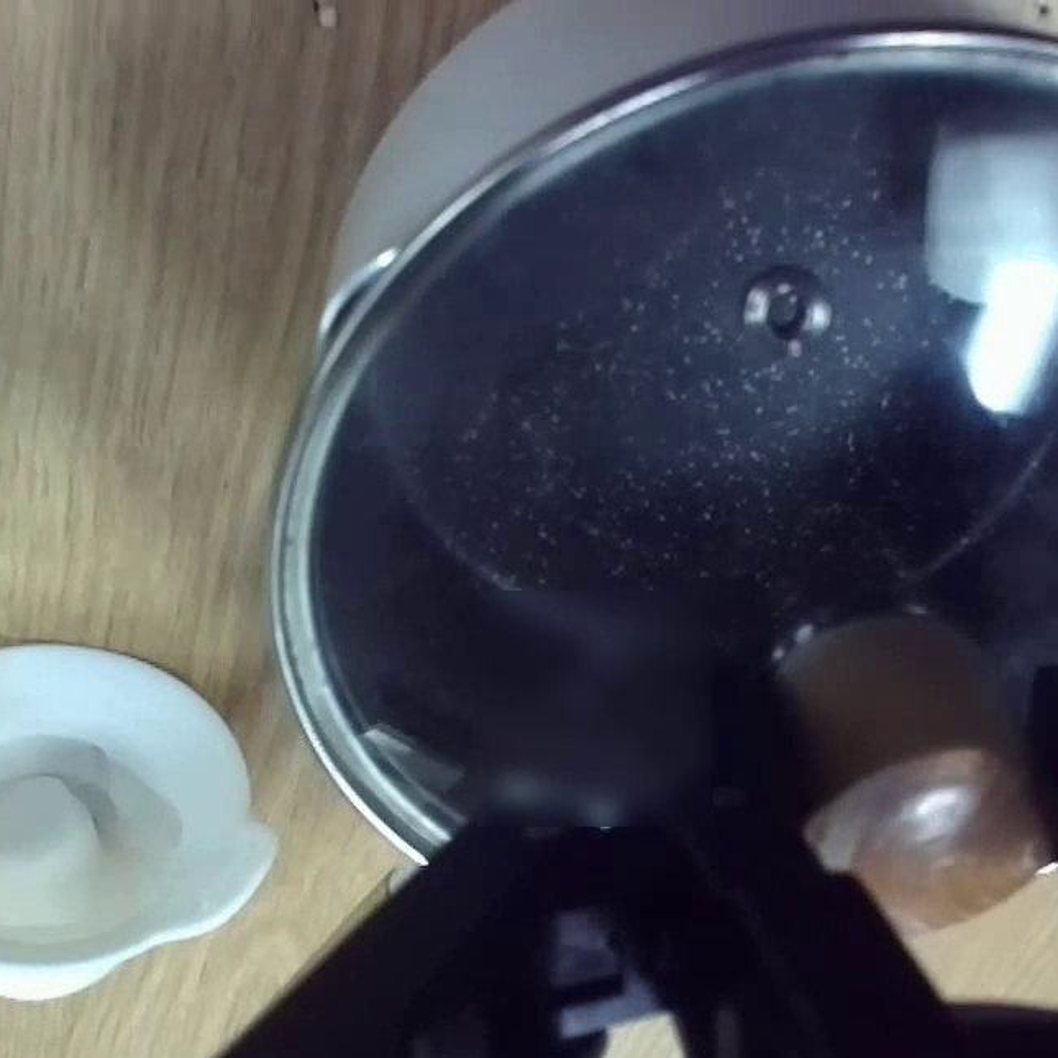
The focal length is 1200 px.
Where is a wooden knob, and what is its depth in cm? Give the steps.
Location: (922, 822)
Opposite edges: (870, 620), (948, 923)
Size in the image = √((948 − 870)² + (923 − 620)²) = 313 px
Real size ≈ 4.2 cm
Distance = focal length × real size / size in the image = 1200 × 4.2 / 313 = 16.1 cm
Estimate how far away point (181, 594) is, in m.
0.266
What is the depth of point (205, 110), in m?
0.203
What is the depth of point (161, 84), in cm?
19.9
